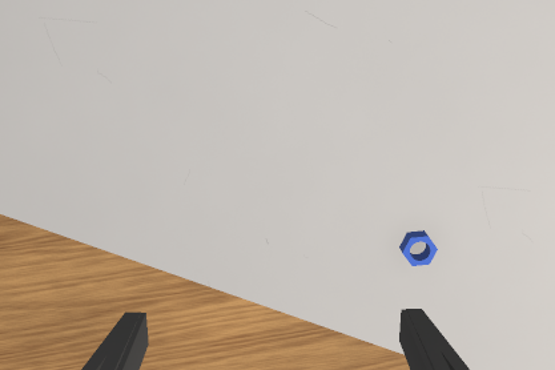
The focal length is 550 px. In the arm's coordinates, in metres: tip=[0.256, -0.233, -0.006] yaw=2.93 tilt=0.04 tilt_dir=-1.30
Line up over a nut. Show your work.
Nut: at (422, 256)
Going straight down, the gripper lands at: (277, 211)
Gap right in the picture ≈ 0.062 m
Gap up in the picture ≈ -0.019 m
Picture right, in the arm's axes = (cos(yaw), sin(yaw)) = (cos(2.93), sin(2.93)) = (-0.978, 0.210)
Picture up, in the arm's axes = (-sin(yaw), cos(yaw)) = (-0.210, -0.978)
Move = gap right × picture right + gap up × picture up = 0.062 × (-0.978, 0.210) + (-0.019) × (-0.210, -0.978) = (-0.057, 0.032) m
Target = tip + move = (0.256, -0.233) + (-0.057, 0.032) = (0.199, -0.201) m
Length of the move = √((-0.057)² + 0.032²) = 0.065 m
Lined up already (within 0.02 m)? 0.065 ≥ 0.02, so no
